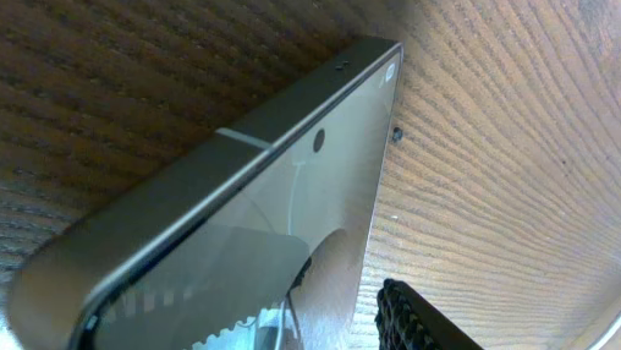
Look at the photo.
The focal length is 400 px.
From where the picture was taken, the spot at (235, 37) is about 68 mm away.
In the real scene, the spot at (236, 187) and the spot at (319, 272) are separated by 45 mm, point to point.
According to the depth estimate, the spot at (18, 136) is 57 mm from the camera.
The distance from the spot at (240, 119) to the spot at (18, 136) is 36 mm.
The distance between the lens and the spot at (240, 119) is 75 mm.
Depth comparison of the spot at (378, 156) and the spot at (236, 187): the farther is the spot at (378, 156).
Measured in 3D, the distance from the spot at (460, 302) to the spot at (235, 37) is 188 mm.
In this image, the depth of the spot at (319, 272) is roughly 102 mm.
